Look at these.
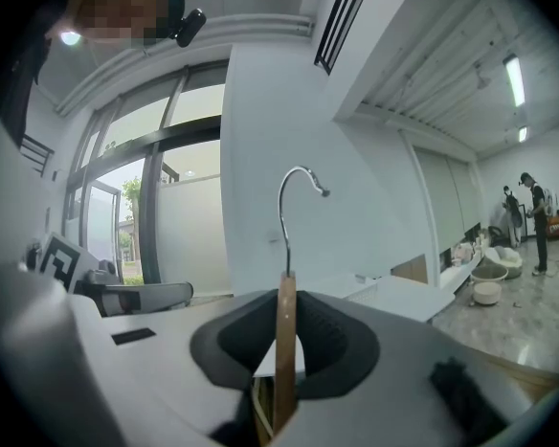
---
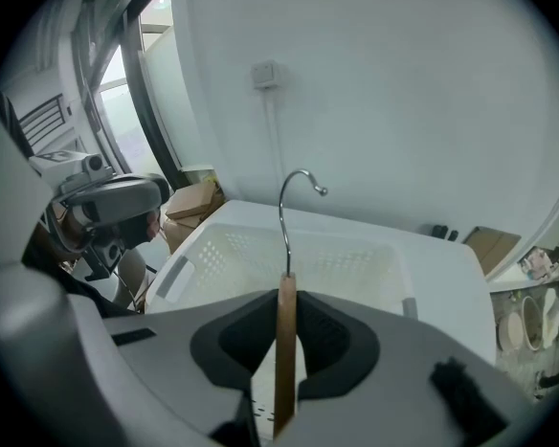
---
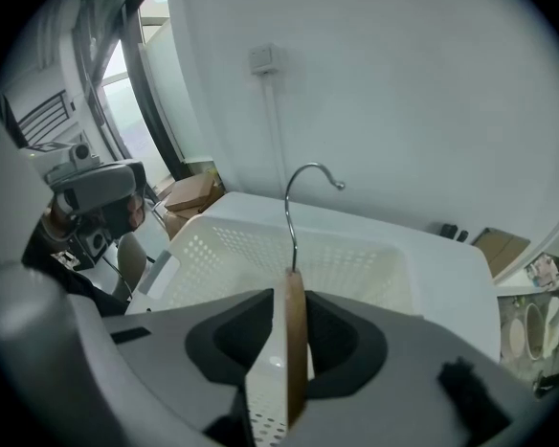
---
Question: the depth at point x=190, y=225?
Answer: 0.25 metres

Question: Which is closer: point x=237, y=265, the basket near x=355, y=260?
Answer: the basket near x=355, y=260

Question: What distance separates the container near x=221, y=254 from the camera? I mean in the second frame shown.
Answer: 0.32 metres

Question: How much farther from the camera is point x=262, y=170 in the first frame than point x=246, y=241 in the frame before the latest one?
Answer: 0.87 metres

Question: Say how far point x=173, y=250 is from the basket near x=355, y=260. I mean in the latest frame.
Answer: 0.30 metres

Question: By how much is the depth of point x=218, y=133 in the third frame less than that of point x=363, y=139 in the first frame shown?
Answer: 0.74 metres

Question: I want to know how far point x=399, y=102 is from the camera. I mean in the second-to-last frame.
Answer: 0.27 metres

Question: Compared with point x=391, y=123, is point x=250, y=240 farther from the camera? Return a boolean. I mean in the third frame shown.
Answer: false

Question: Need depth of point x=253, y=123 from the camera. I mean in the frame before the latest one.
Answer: 0.50 metres

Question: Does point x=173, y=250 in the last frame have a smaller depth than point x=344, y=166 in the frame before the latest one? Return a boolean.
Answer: true

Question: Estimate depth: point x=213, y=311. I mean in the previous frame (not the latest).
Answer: 0.07 metres

